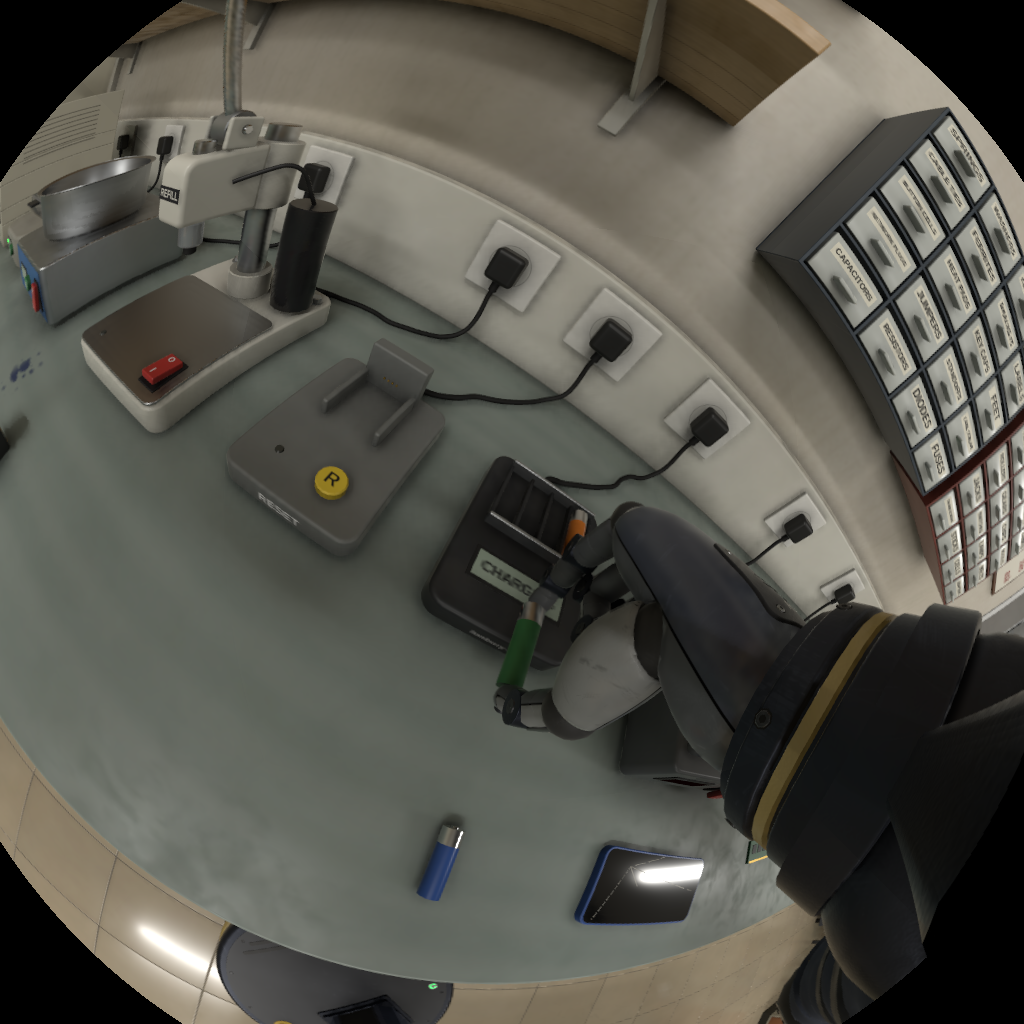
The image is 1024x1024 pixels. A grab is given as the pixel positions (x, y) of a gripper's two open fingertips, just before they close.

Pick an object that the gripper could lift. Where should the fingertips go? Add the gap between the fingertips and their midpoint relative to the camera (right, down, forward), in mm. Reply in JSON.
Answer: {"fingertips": [[410, 851], [463, 865]], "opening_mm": 34, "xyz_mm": [-42, 197, 139]}

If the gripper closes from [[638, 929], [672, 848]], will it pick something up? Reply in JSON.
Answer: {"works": true}

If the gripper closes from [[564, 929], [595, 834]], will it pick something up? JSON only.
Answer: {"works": false, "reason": "slips"}

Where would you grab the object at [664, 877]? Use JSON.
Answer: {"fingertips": [[628, 933], [661, 842]]}

